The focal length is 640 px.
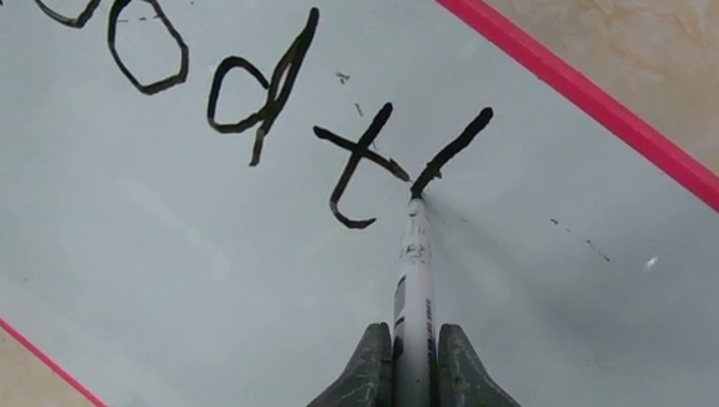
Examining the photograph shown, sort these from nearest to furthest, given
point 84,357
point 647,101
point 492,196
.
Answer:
point 492,196, point 84,357, point 647,101

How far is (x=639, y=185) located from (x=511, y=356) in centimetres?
7.2

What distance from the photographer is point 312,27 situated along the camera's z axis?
0.183 m

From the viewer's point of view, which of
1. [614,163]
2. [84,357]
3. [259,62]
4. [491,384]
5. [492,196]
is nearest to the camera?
[491,384]

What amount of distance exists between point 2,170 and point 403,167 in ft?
0.655

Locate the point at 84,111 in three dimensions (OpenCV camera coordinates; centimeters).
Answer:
(-10.0, -3.3, 25.1)

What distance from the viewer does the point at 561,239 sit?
0.169 metres

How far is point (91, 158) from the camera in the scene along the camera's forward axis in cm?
26.1

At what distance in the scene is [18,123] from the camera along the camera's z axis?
27.5cm

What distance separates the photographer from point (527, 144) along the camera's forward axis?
0.535 ft

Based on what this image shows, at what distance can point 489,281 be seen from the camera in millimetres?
187

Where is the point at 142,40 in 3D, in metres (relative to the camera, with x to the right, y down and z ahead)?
(-0.069, -0.052, 0.220)

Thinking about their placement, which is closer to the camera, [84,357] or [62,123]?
[62,123]

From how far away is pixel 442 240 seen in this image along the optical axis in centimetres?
19.0

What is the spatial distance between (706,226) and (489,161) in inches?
2.28

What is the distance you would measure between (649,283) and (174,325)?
0.202m

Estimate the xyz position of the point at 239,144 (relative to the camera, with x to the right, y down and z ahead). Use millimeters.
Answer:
(-38, -19, 216)

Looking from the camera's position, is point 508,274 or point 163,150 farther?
point 163,150

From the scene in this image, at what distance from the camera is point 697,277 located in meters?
0.153

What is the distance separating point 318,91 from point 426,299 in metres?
0.075

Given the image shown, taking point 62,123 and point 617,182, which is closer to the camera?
point 617,182

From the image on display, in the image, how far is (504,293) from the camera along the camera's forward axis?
0.186 meters

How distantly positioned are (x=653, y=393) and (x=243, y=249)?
0.148 metres
